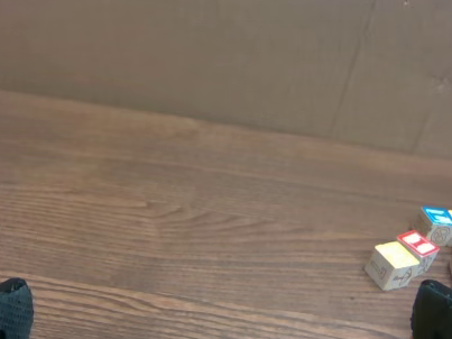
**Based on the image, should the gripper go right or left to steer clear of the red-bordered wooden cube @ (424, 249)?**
left

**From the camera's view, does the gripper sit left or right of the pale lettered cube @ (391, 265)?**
left

